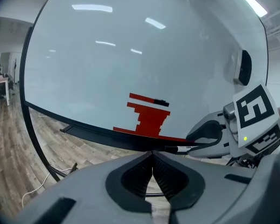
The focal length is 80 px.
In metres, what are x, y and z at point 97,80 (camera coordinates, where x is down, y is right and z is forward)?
(-0.069, -0.097, 0.169)

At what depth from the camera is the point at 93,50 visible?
5.75 inches

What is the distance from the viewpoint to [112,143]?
0.190 meters

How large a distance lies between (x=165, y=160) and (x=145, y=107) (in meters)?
0.127

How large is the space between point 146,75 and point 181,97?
96 millimetres

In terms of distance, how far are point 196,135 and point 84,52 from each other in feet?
1.100

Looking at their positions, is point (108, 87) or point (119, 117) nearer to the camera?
point (108, 87)

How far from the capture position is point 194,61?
14.9cm

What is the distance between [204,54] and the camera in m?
0.140

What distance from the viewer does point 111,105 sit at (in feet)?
0.615

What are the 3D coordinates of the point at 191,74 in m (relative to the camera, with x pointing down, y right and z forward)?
(-0.089, 0.119, 0.159)

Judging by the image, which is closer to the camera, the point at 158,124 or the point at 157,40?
the point at 157,40

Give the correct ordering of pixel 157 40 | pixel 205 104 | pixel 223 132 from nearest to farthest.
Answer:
pixel 223 132, pixel 157 40, pixel 205 104

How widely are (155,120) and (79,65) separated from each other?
0.228 m

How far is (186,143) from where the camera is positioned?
22.3 cm

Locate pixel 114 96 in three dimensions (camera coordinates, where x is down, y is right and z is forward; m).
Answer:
(-0.036, -0.059, 0.180)

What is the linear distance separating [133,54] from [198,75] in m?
0.159

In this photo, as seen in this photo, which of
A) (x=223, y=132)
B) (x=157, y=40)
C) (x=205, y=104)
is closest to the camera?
(x=223, y=132)

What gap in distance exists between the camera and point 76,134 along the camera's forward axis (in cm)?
17.7

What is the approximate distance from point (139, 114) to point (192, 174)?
159mm

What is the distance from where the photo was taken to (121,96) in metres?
0.180

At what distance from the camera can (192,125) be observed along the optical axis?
0.203 meters

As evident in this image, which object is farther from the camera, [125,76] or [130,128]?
[130,128]
